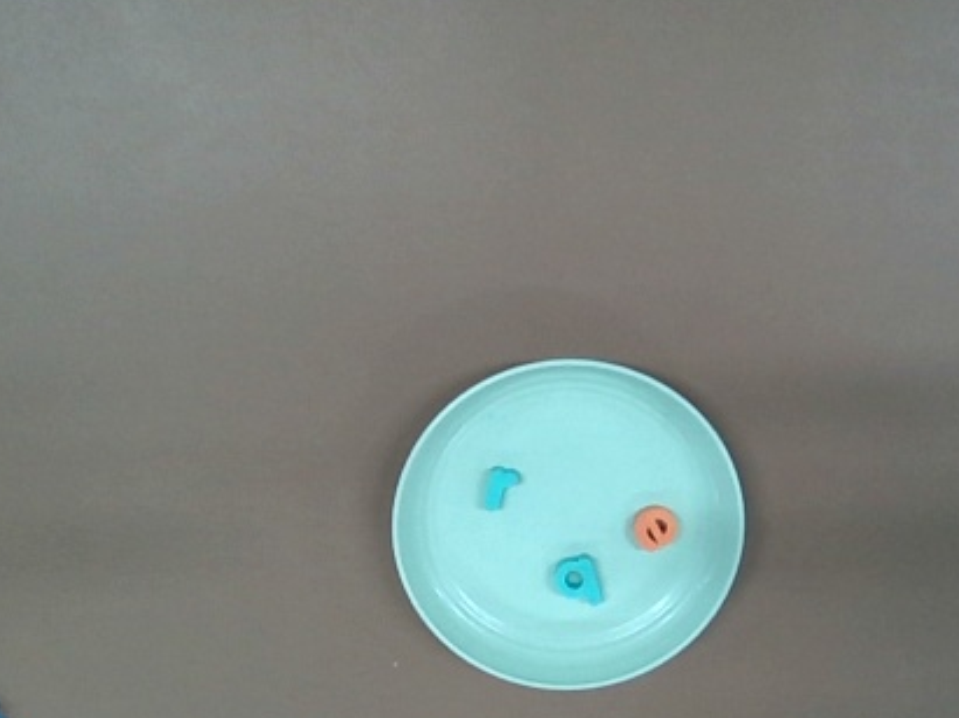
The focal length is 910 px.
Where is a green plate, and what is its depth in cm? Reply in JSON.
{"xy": [584, 423], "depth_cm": 51.3}
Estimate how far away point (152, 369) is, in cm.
50.5
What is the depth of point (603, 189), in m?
0.48
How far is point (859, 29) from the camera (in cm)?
46.2
